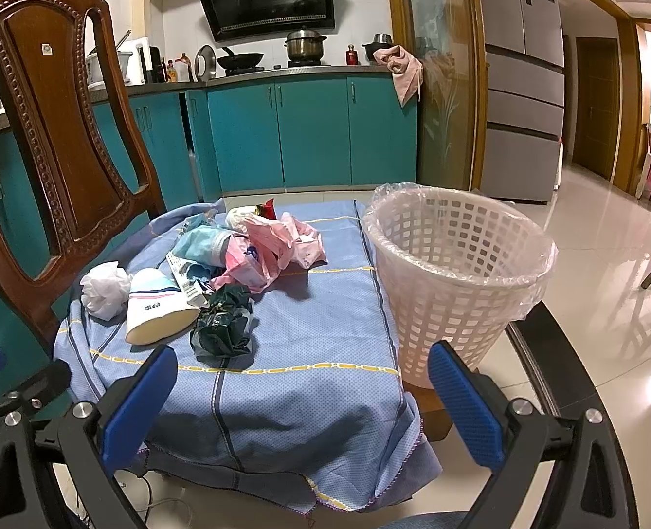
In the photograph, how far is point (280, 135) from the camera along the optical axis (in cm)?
166.9

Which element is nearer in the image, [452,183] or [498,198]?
[452,183]

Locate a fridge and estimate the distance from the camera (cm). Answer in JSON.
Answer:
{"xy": [523, 75], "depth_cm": 124.2}

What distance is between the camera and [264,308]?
32.8cm

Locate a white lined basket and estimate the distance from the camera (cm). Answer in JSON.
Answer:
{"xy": [454, 275], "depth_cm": 28.4}

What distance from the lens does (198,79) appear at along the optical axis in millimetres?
1716

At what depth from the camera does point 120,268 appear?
32.0cm

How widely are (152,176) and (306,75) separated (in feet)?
4.389

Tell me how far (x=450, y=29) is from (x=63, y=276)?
1.545m

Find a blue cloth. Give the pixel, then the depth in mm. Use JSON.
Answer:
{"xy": [308, 382], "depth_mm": 237}

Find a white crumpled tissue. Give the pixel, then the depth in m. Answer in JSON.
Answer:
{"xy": [104, 292], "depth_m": 0.295}

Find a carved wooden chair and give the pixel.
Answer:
(46, 138)

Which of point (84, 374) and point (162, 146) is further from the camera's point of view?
point (162, 146)

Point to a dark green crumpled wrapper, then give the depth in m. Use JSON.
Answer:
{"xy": [224, 326], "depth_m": 0.244}

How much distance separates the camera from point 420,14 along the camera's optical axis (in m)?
1.234

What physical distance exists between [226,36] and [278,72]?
0.740 m

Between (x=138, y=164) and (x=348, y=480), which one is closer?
(x=348, y=480)

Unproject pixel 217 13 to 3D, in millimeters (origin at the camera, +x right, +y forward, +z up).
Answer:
(-725, 1456, 1784)

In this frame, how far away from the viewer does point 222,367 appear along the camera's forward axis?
0.261 metres

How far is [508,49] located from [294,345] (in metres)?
1.964

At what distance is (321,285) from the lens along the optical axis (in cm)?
35.8

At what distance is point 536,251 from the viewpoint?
34.8 centimetres

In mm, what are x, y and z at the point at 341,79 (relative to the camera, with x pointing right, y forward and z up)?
(110, 1481, 1056)
